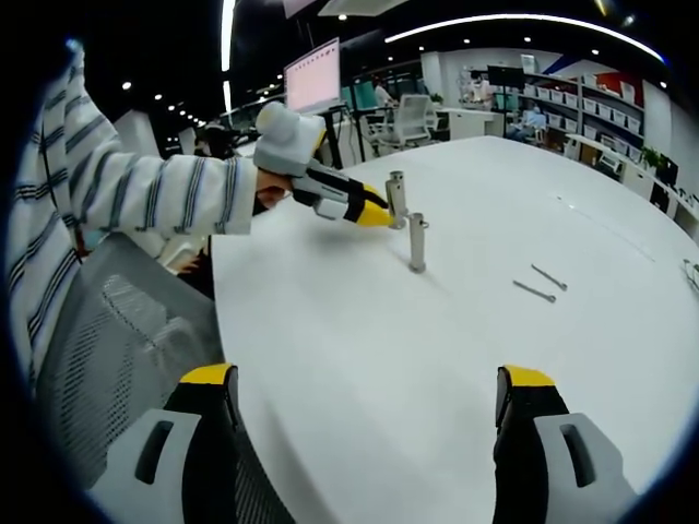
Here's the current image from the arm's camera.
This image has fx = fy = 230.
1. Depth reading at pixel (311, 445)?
4.8 inches
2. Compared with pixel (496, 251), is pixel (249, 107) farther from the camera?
yes
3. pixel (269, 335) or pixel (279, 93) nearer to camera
pixel (269, 335)
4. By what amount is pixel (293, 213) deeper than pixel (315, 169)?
5.5 inches
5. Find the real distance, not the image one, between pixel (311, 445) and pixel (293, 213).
14.7 inches
